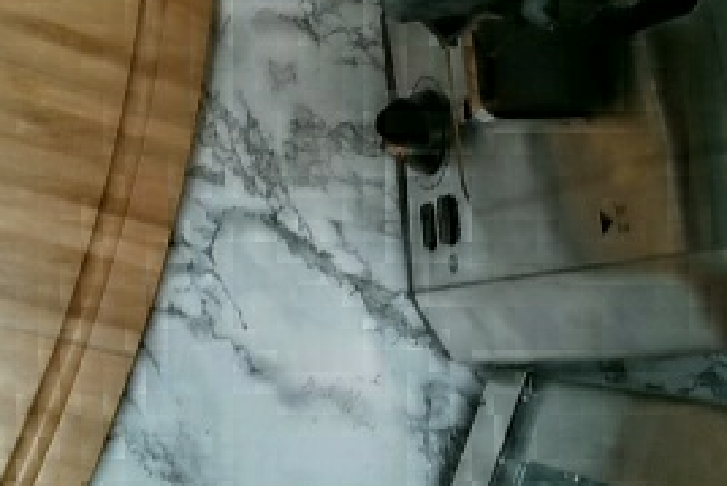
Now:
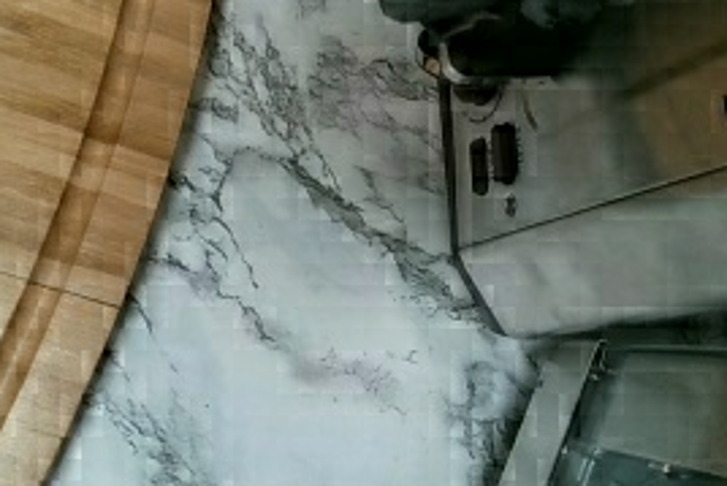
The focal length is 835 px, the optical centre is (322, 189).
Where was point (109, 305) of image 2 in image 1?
[125, 355]
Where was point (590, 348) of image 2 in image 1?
[520, 376]
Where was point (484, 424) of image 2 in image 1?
[439, 433]
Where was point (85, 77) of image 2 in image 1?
[97, 160]
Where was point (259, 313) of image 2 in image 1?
[248, 350]
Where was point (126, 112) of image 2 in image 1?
[132, 188]
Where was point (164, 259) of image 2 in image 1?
[166, 308]
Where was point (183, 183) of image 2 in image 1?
[180, 241]
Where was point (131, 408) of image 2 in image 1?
[145, 438]
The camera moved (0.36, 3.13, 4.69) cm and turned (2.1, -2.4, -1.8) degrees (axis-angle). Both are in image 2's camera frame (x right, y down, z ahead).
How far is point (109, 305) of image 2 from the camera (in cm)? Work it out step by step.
In image 1: (125, 355)
Lens distortion: small
Without the rotation = (125, 355) rotated by (-2.1, 2.4, 1.8) degrees = (155, 380)
Disparity in y = 380 - 305 = 75 px
Pixels from centre = 380 - 189 = 191 px
Depth = (focal length × move down - pixels from centre × move ahead) / disparity = (835 × 3.13 - 191 × 4.69) / 75 = (2613.55 - 895.79) / 75 = 1717.76 / 75 = 22.9 cm
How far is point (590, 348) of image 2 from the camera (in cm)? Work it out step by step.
In image 1: (520, 376)
Lens distortion: small
Without the rotation = (520, 376) rotated by (-2.1, 2.4, 1.8) degrees = (553, 417)
Disparity in y = 417 - 348 = 69 px
Pixels from centre = 417 - 189 = 228 px
Depth = (focal length × move down - pixels from centre × move ahead) / disparity = (835 × 3.13 - 228 × 4.69) / 69 = (2613.55 - 1069.32) / 69 = 1544.23 / 69 = 22.4 cm
